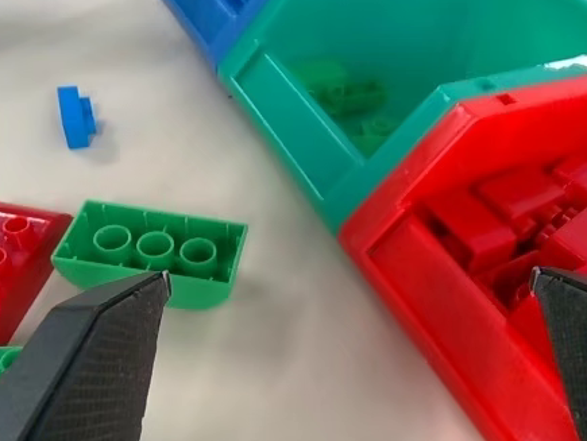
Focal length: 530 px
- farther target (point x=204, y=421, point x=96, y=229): point x=96, y=229
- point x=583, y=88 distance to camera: 19 centimetres
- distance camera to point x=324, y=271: 22 centimetres
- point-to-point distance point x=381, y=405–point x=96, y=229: 12 centimetres
